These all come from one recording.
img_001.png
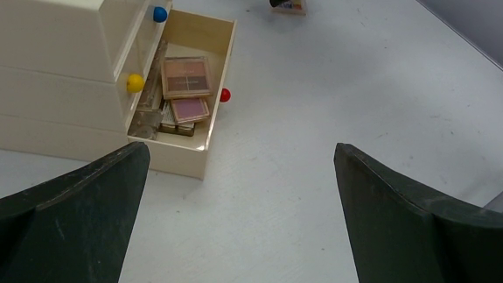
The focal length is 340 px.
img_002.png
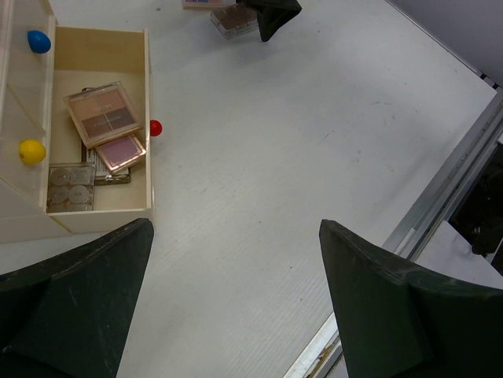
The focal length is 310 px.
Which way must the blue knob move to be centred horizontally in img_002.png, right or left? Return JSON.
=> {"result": "right"}
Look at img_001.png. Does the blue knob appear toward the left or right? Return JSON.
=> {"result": "left"}
